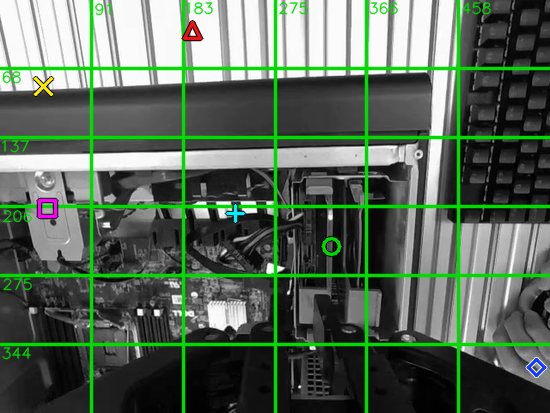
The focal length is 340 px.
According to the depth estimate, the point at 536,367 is 0.353 m from the camera.
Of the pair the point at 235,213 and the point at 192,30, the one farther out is the point at 192,30.
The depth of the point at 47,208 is 0.292 m.
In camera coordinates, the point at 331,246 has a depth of 0.225 m.
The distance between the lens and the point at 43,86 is 0.370 m.
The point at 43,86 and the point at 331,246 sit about 0.365 m from each other.
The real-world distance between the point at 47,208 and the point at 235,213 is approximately 0.166 m.
